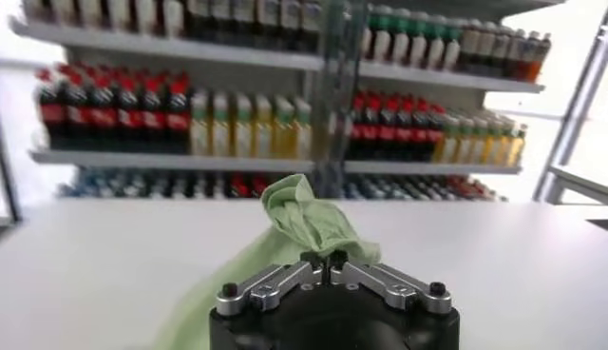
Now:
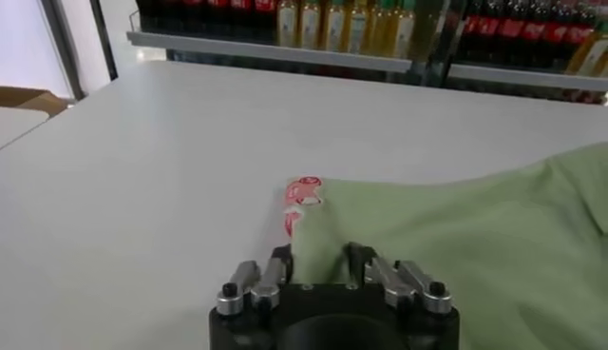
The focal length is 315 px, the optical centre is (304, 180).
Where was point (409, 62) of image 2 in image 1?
[313, 163]
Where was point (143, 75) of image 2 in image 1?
[46, 218]
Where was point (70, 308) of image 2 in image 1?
out of view
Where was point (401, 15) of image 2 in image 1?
[300, 127]
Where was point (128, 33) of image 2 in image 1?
[34, 154]
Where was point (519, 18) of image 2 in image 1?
[390, 125]
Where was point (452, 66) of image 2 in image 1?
[347, 163]
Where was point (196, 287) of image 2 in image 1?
out of view
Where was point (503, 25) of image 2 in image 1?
[380, 130]
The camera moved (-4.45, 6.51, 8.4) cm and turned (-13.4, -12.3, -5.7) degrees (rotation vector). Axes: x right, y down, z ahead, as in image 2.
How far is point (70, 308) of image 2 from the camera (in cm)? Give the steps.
In image 1: out of view, so can't triangulate
Depth by eye: about 18.9 cm
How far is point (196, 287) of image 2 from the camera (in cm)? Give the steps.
In image 1: out of view, so can't triangulate
Depth by eye: about 21.0 cm
